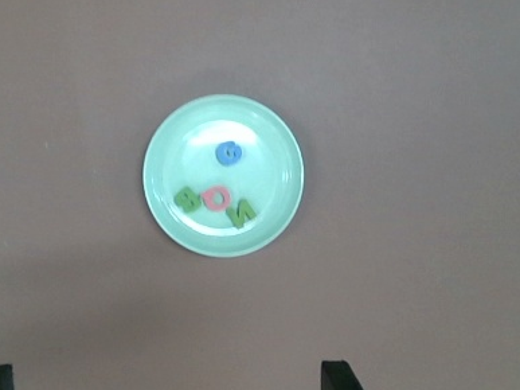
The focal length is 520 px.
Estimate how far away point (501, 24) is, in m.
0.661
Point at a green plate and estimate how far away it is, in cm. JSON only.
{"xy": [269, 148], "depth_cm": 66.2}
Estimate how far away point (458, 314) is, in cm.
67.8
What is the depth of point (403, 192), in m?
0.669
